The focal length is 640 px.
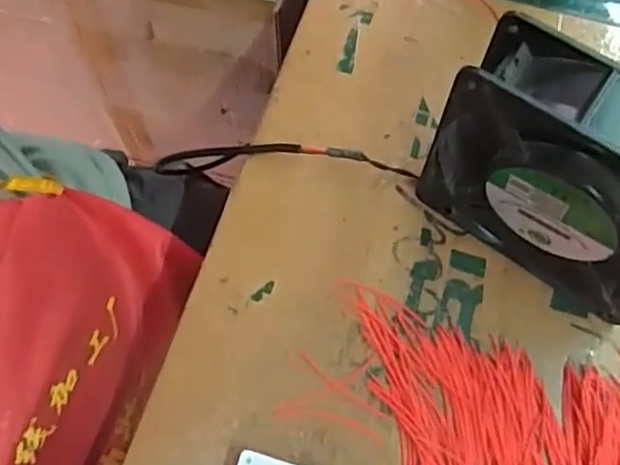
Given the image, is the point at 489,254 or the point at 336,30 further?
the point at 336,30

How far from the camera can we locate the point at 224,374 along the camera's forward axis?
1.039 feet

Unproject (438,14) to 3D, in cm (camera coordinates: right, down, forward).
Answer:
(8.3, -14.1, 39.8)

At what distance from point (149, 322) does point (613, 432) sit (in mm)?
268

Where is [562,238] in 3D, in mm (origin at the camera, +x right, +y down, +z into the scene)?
(114, 1, 290)

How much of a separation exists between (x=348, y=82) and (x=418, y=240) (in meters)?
0.108

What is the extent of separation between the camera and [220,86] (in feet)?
2.032

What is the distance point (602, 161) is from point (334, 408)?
0.533 feet

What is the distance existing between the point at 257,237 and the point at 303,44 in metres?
0.128

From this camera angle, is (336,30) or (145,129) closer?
(336,30)

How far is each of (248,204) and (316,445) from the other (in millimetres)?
125

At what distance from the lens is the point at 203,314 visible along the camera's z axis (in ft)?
1.073

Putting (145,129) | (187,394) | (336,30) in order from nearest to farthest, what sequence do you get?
1. (187,394)
2. (336,30)
3. (145,129)

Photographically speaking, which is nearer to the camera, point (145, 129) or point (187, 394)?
point (187, 394)

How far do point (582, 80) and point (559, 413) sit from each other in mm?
158

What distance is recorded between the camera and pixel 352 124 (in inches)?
14.52

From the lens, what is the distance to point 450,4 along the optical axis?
15.83 inches

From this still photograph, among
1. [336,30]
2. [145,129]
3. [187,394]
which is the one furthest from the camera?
[145,129]

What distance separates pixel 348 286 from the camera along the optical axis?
33.0 centimetres

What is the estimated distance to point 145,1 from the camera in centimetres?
53.4

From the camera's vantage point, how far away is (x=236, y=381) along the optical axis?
31.6cm

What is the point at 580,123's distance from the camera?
0.231 m

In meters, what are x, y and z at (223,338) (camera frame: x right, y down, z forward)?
(-0.042, 0.050, 0.323)
